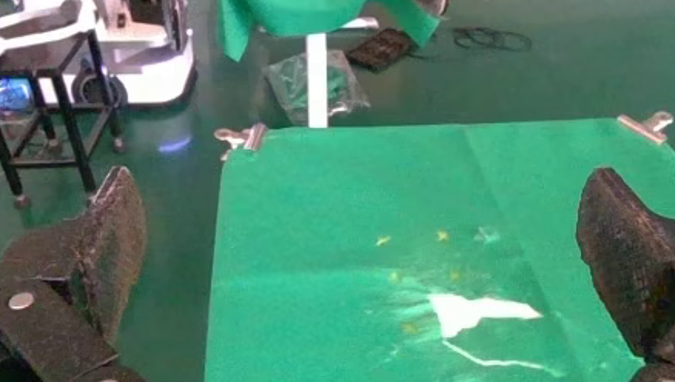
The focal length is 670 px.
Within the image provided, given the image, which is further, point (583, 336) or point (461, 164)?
point (461, 164)

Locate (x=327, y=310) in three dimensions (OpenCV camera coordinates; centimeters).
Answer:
(-1.1, 11.8, 68.2)

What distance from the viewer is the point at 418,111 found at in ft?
8.290

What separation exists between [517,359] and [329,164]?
1.168 feet

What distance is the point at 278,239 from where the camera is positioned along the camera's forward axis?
0.764 m

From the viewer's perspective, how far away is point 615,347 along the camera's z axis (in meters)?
0.641

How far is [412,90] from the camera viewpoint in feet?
8.674

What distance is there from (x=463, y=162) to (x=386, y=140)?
0.357 feet

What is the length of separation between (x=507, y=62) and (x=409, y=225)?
7.308 ft

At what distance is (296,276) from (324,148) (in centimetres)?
23.9

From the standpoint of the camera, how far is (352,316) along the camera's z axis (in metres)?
0.677

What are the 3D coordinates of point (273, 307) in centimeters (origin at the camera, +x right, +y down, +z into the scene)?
(-6.5, 11.6, 68.7)

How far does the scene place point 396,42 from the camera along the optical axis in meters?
2.978

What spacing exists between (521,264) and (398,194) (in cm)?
17.2

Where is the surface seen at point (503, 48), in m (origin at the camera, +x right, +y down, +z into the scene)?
(0.722, -0.627, 2.931)

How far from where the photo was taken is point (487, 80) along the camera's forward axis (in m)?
2.712

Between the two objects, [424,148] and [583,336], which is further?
[424,148]

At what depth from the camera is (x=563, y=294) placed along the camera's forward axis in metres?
0.696

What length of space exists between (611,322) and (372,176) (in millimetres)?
326

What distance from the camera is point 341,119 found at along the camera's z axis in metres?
2.486
